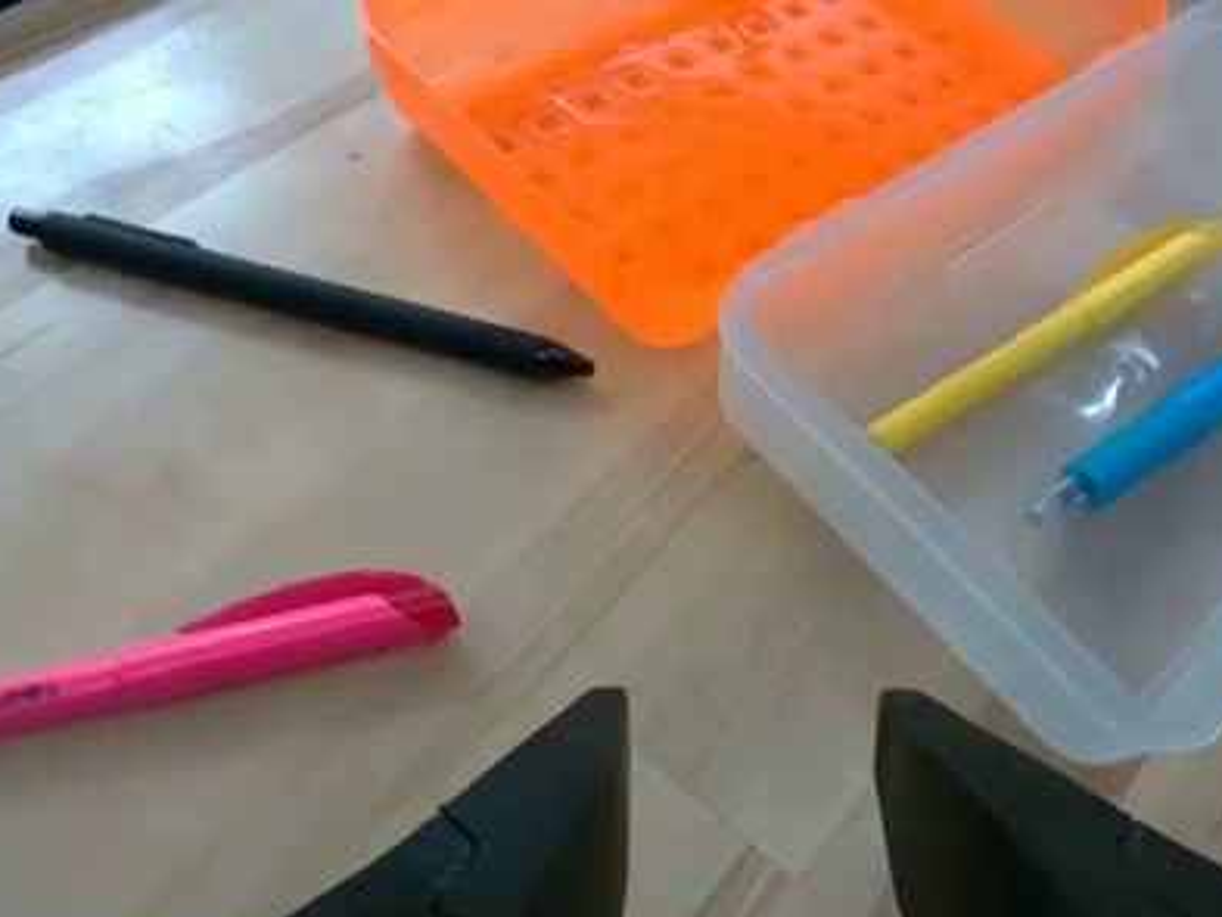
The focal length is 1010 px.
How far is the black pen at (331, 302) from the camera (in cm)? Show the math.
Actual span ≈ 14.6 cm
Edges: (10, 217), (593, 371)
Apparent span = √((593 - 10)² + (371 - 217)²) = 603 px
Depth = focal length × actual span / apparent span = 1010 × 14.6 / 603 = 24.5 cm
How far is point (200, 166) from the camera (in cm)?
26.5
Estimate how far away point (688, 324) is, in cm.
25.5
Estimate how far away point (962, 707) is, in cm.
21.6
